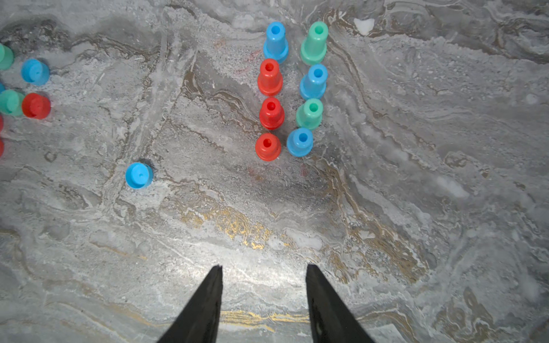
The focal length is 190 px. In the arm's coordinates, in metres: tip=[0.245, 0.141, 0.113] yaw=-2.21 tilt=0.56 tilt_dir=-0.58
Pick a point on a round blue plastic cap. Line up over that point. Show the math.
Round blue plastic cap: pixel (41, 77)
Where the gripper would land: (270, 230)
Gap right in the image ~ -0.259 m
Gap up in the image ~ 0.153 m
Image right, in the arm's axes = (cos(yaw), sin(yaw)) = (cos(-2.21), sin(-2.21)) = (-0.597, -0.803)
Image up, in the arm's axes = (-sin(yaw), cos(yaw)) = (0.803, -0.597)
Move = gap right * image right + gap up * image up = -0.259 * (-0.597, -0.803) + 0.153 * (0.803, -0.597) = (0.277, 0.117) m
New position = tip + move = (0.245, 0.141) + (0.277, 0.117) = (0.522, 0.258) m
Distance to move = sqrt(0.277**2 + 0.117**2) = 0.301 m
Lined up before the move (within 0.02 m)? 0.301 >= 0.02, so no
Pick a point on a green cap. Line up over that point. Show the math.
Green cap: pixel (313, 45)
Where the gripper would land: (270, 230)
Gap right in the image ~ 0.039 m
Gap up in the image ~ 0.165 m
Image right, in the arm's axes = (cos(yaw), sin(yaw)) = (cos(-2.21), sin(-2.21)) = (-0.597, -0.803)
Image up, in the arm's axes = (-sin(yaw), cos(yaw)) = (0.803, -0.597)
Move = gap right * image right + gap up * image up = 0.039 * (-0.597, -0.803) + 0.165 * (0.803, -0.597) = (0.109, -0.130) m
New position = tip + move = (0.245, 0.141) + (0.109, -0.130) = (0.354, 0.011) m
Distance to move = sqrt(0.109**2 + (-0.130)**2) = 0.170 m
Lined up before the move (within 0.02 m)? 0.170 >= 0.02, so no
